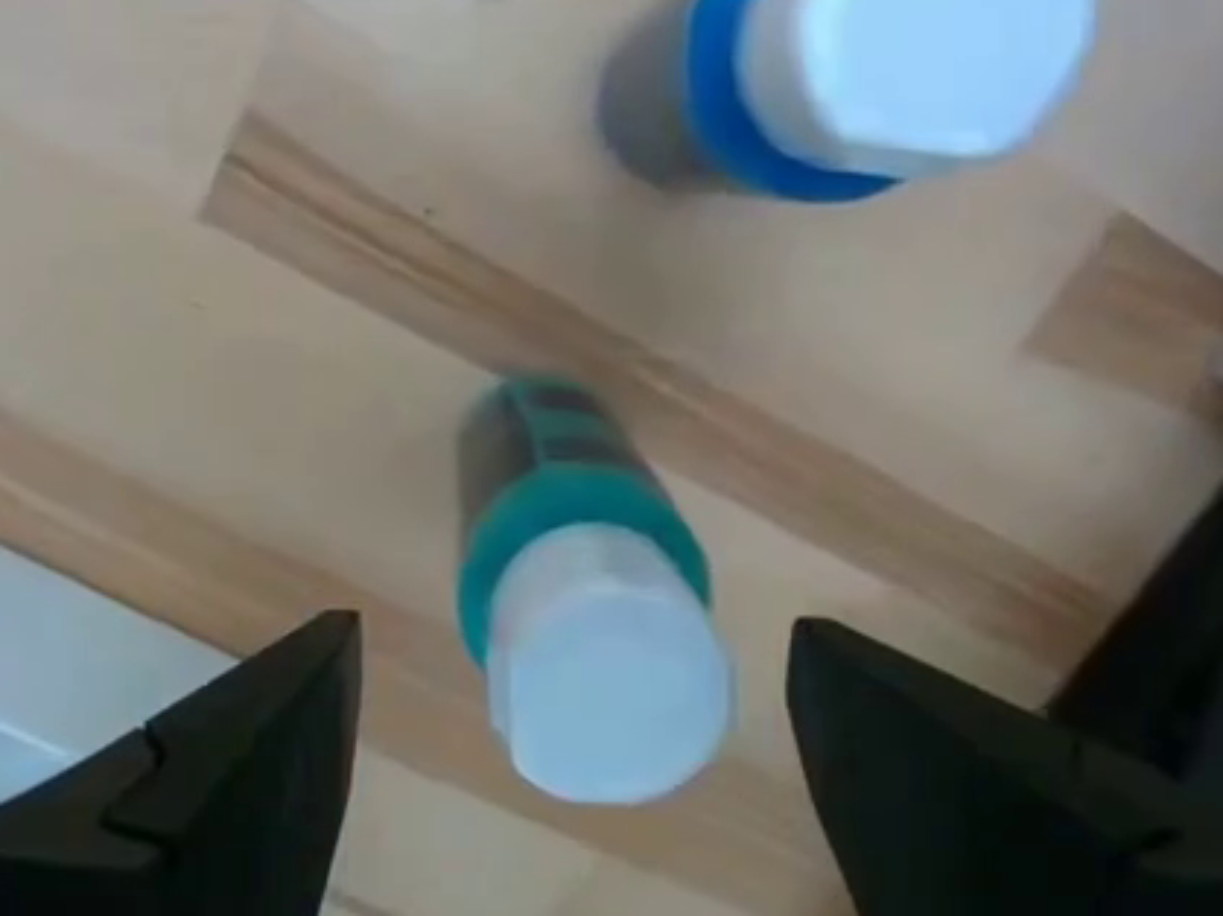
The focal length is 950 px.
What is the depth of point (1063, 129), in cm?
17.9
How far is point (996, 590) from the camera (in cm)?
20.9
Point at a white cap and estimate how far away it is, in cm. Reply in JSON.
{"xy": [608, 657], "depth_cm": 10.1}
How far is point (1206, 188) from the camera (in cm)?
18.3
